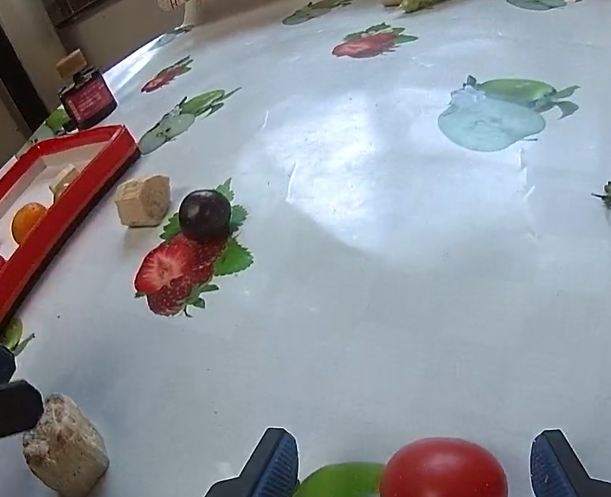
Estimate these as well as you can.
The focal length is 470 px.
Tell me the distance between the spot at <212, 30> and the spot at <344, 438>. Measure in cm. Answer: 63.4 centimeters
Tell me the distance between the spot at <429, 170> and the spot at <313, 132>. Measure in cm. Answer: 9.1 centimeters
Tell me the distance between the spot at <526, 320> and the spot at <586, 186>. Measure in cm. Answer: 8.3 centimeters
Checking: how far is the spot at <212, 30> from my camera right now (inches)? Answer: 24.5 inches
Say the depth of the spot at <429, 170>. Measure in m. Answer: 0.223 meters
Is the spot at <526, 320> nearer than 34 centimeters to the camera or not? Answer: yes
